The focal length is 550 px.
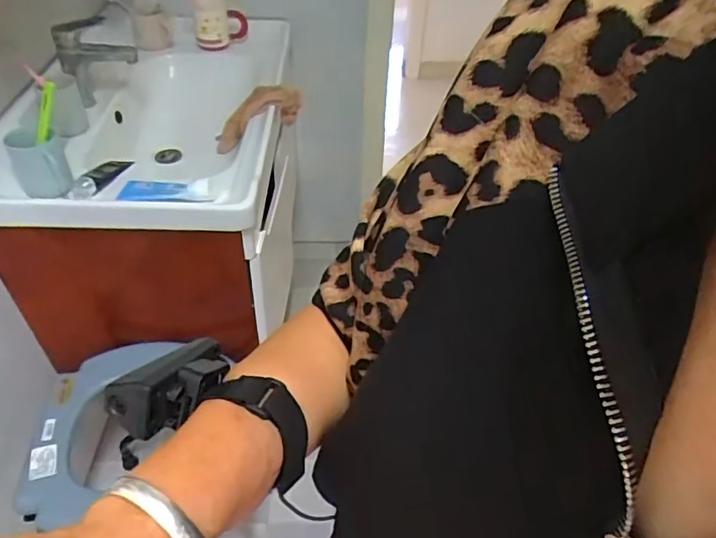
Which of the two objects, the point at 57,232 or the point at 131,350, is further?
the point at 131,350

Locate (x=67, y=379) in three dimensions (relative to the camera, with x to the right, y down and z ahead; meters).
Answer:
(-0.571, 0.217, 1.077)

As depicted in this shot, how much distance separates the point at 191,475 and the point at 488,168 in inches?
7.14

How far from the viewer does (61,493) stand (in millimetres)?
921

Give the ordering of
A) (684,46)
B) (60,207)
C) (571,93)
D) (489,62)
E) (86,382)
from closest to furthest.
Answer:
(684,46) → (571,93) → (489,62) → (60,207) → (86,382)

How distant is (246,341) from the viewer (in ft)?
4.16

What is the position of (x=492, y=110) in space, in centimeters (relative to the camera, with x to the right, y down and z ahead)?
(5.8, -6.9, 23.7)

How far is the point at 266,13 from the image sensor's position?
5.201 ft

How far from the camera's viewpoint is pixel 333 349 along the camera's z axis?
13.55 inches

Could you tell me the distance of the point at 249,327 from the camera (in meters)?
1.22

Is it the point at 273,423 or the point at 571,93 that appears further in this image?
the point at 273,423

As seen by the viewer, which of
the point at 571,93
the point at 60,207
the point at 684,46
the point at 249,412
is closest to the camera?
the point at 684,46

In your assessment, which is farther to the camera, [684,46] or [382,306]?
[382,306]

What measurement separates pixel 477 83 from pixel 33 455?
1026 mm

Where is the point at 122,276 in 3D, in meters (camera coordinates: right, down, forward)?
(-0.457, 0.015, 1.063)

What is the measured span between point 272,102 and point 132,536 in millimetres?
1117

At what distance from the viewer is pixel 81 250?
0.99 meters

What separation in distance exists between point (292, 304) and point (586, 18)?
1.85 metres

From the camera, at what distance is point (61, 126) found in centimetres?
109.8

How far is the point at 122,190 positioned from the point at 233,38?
0.83 meters

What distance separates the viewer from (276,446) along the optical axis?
28.0cm

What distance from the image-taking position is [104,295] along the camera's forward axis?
111.5 centimetres

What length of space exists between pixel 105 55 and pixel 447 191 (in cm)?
121.3
